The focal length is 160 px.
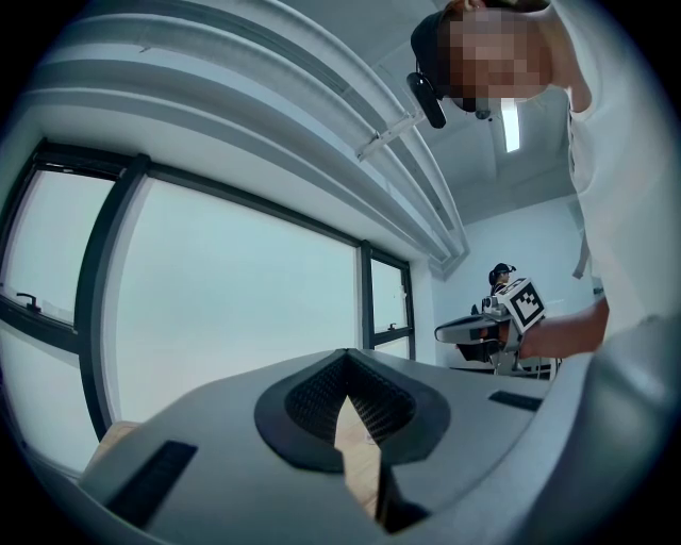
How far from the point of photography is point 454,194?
261.5cm

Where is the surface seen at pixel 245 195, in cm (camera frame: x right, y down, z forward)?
(-56.2, -44.2, 79.9)

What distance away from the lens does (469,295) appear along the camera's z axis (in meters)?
2.212

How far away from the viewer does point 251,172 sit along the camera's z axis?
0.672 meters

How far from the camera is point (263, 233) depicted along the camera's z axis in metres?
0.919

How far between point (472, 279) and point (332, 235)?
2.451 meters

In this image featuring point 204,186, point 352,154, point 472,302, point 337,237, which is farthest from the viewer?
point 472,302

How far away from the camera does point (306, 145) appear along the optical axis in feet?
2.543

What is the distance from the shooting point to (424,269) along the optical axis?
1.929m

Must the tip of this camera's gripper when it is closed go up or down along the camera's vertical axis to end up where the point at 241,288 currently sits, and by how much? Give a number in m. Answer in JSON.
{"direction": "down", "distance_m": 0.039}

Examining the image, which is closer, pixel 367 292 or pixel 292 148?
pixel 292 148

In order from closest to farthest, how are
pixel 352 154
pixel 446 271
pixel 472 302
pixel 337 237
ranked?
pixel 352 154 < pixel 337 237 < pixel 472 302 < pixel 446 271

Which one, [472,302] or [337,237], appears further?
[472,302]

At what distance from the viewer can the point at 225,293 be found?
710 mm

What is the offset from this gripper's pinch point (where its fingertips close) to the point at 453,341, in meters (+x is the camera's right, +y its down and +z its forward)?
(0.182, 0.066, 0.122)

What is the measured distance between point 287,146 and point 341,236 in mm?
759

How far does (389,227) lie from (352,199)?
46.6 centimetres

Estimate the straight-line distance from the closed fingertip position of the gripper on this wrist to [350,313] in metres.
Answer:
1.235

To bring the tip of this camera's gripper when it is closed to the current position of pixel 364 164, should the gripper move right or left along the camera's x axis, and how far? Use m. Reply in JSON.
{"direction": "right", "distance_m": 0.131}

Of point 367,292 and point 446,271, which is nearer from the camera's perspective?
point 367,292

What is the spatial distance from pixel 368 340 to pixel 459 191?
128.02 inches

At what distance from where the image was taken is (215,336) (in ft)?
2.073

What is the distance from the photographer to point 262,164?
2.060 ft

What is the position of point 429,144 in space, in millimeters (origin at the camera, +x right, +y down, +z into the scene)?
(1241, -1827, 1785)

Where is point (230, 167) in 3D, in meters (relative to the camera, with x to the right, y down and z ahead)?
(-0.551, -0.511, 0.615)

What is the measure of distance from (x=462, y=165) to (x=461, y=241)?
54.52 inches

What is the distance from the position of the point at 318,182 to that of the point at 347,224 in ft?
1.396
